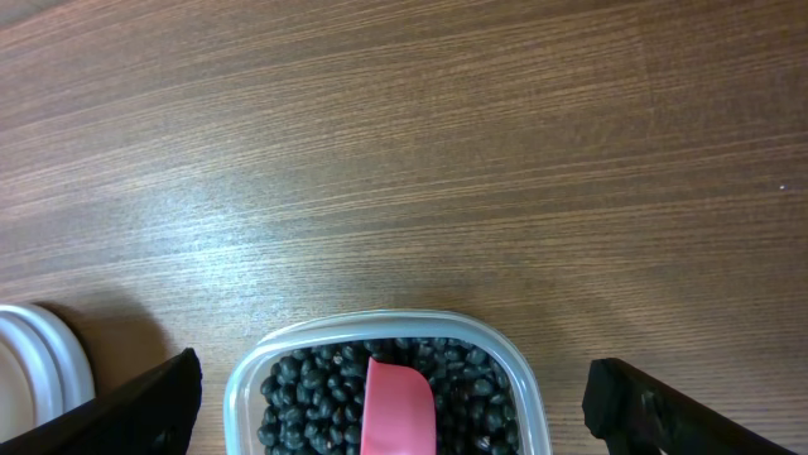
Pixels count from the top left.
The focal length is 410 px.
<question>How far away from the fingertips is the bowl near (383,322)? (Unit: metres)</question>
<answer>Estimated at 0.101 m.</answer>
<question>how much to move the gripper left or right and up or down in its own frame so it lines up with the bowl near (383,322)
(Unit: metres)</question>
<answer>The sideways and vertical offset from the gripper's axis to the bowl near (383,322) is 0.008 m to the left and 0.051 m down.</answer>
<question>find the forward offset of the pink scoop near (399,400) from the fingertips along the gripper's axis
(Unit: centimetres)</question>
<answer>Still 6.5 cm.</answer>
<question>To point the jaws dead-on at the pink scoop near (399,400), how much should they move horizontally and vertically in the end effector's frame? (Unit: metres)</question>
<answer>It's 0.001 m to the left and 0.078 m down.</answer>
